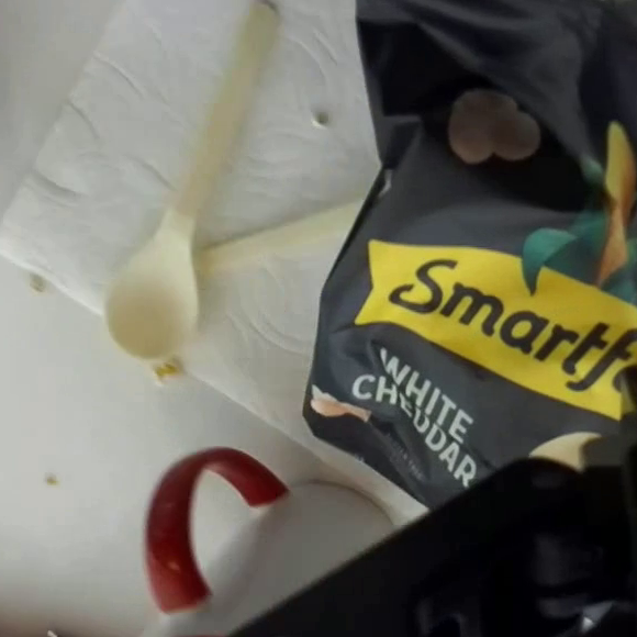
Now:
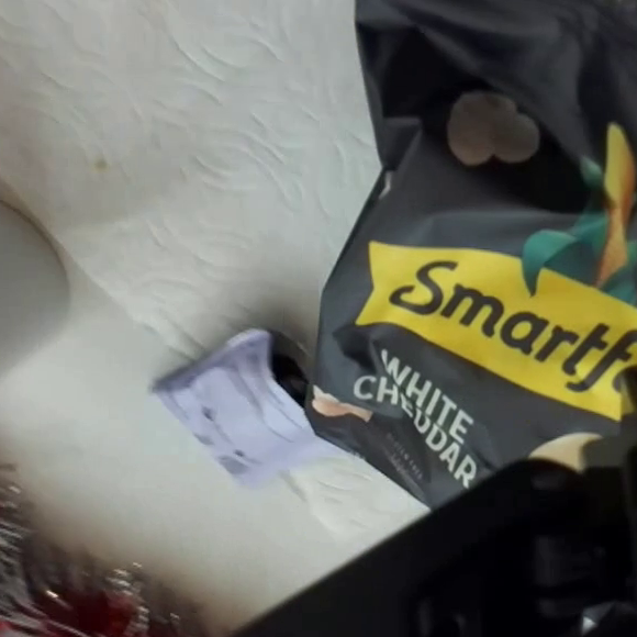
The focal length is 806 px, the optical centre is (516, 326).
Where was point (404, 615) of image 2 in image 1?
on the gripper
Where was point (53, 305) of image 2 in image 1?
hidden
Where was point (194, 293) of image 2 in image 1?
hidden
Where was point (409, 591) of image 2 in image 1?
on the gripper
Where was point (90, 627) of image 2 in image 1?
out of view
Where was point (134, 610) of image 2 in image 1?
out of view
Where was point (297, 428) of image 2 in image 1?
hidden
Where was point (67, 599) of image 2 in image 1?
out of view
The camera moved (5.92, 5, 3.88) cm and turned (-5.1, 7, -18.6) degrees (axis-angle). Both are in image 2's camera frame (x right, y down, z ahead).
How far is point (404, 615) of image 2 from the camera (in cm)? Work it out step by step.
In image 1: it moves with the camera, so can't triangulate
Estimated depth ≈ 9.3 cm
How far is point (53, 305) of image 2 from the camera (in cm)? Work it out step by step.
In image 1: hidden, so can't triangulate
Estimated depth ≈ 31.1 cm
